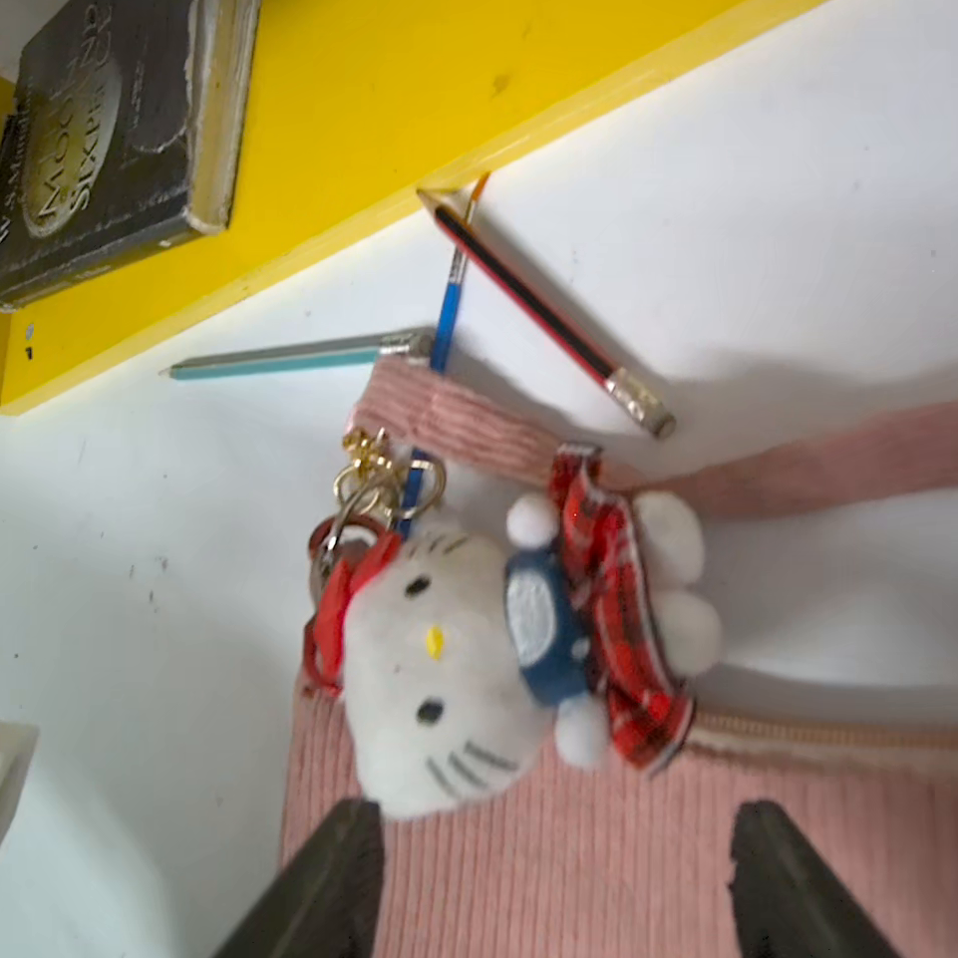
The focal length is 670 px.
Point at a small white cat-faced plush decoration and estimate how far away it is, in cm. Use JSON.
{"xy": [473, 650], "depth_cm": 13.2}
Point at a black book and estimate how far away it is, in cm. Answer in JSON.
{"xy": [114, 180], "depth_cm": 30.9}
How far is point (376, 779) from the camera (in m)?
0.134
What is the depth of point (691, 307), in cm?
17.0
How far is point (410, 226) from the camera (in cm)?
23.3
